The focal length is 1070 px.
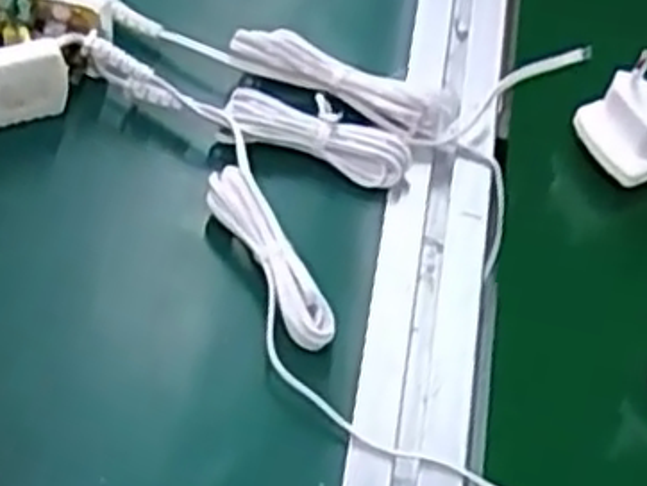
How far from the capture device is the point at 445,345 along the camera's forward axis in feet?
1.290

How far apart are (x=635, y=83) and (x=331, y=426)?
188 mm

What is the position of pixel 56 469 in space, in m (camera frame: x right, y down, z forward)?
(-0.094, 0.079, 0.367)

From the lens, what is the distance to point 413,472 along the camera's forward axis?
0.366 metres

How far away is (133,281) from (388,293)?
98 millimetres

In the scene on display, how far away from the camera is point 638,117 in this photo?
430mm

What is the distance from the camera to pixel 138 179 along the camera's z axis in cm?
42.5

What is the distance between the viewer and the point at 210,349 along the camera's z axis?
382 millimetres

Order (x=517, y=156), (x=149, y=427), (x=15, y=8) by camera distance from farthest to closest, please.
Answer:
(x=517, y=156)
(x=15, y=8)
(x=149, y=427)

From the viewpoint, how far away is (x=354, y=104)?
442 mm

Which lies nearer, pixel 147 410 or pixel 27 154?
pixel 147 410

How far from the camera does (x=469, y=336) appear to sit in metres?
0.396

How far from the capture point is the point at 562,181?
18.90 inches

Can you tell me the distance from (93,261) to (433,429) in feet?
0.465

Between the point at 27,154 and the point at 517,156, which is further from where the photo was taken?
the point at 517,156

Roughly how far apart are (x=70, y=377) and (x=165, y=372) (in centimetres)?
3.6

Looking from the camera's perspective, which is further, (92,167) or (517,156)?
(517,156)

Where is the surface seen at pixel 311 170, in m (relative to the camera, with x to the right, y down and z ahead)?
(-0.005, -0.029, 0.434)

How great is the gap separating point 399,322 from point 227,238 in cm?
7.3

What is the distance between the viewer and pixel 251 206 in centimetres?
39.5

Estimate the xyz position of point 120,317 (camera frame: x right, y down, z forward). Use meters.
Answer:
(-0.075, 0.028, 0.391)

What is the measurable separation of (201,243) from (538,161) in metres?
0.161

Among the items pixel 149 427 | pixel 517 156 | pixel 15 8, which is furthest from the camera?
pixel 517 156
